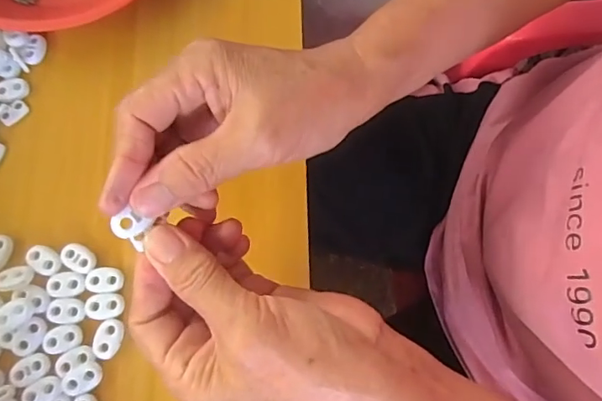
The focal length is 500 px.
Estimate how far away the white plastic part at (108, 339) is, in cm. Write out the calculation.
Edge pixels: (115, 318), (101, 360)
Actual span ~ 2.6 cm
Span in the image = sqrt((115 - 101)**2 + (360 - 318)**2) = 44 px
Distance from the camera = focal length * actual span / span in the image = 500 * 2.6 / 44 = 29.5 cm
